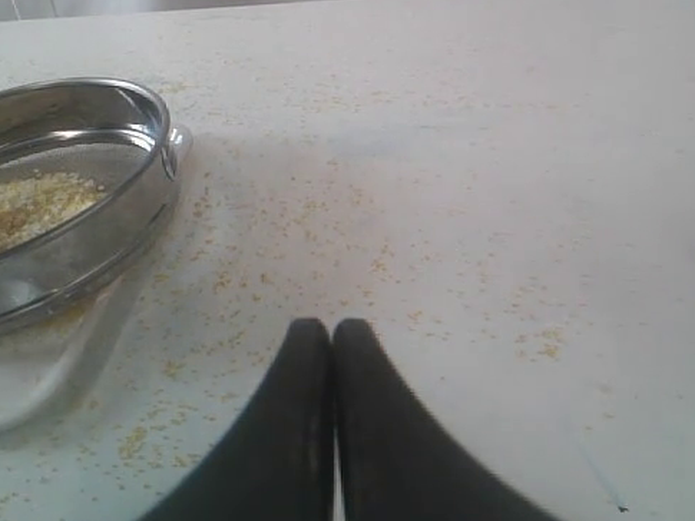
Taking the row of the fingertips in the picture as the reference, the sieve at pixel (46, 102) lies above it.
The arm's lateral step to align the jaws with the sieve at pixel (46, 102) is 18.8 cm left.
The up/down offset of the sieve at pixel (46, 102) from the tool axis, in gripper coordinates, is 4.5 cm down.
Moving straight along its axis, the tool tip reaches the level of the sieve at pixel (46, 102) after 39.3 cm.
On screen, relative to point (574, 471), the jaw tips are higher.
